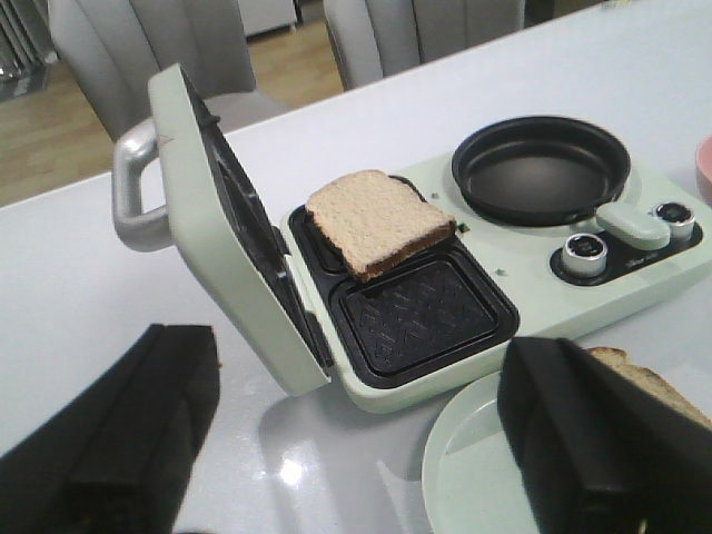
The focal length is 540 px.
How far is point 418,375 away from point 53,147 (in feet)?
9.249

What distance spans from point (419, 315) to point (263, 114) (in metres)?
1.215

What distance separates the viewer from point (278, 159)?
76.8cm

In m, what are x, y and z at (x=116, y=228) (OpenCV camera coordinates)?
(-0.141, -0.008, 0.322)

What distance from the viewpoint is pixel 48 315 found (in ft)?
1.984

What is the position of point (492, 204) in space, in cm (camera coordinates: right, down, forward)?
(12.3, -3.5, 49.7)

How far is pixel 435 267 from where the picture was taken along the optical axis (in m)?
0.485

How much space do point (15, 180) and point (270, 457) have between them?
102.49 inches

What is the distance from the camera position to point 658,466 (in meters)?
0.070

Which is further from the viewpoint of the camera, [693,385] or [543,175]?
[543,175]

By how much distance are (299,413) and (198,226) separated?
239mm

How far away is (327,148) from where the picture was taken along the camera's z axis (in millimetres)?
769

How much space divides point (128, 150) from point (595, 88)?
65.1 centimetres

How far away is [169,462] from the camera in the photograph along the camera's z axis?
8.1 centimetres

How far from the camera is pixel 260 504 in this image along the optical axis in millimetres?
408

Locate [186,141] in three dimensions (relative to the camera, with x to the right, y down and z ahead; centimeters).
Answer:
(-10.5, -6.2, 33.6)

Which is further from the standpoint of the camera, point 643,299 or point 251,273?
point 643,299

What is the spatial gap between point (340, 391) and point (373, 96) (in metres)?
0.533

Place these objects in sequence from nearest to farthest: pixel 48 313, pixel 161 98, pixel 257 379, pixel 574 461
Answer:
pixel 574 461, pixel 161 98, pixel 257 379, pixel 48 313

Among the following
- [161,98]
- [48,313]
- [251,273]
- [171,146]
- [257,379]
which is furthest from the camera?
[48,313]

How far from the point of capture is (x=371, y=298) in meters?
0.470

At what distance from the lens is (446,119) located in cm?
77.9
